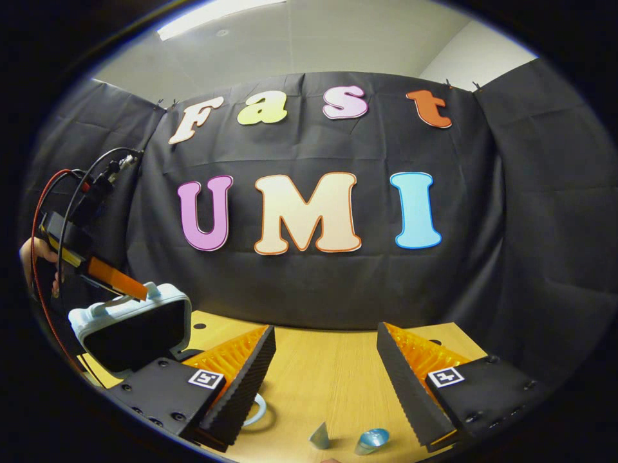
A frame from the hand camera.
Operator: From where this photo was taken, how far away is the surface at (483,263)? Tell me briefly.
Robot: I'd estimate 24.9 in.
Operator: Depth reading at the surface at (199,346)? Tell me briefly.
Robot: Estimated at 20.5 in.
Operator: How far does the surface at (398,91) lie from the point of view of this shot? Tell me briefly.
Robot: Close to 27.8 in.
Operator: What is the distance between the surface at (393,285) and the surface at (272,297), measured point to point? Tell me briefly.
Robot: Roughly 17.7 in in a straight line.
